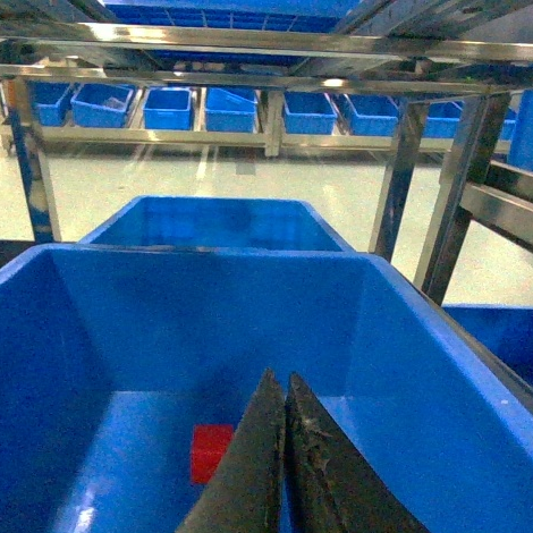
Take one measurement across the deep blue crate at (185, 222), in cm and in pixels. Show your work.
Actual span ≈ 33.9 cm
Edges: (107, 220), (329, 226)
Apparent span = √((329 − 107)² + (226 − 220)²) = 222 px
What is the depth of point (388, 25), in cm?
28.7
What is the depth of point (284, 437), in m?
0.087
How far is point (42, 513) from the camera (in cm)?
36.9
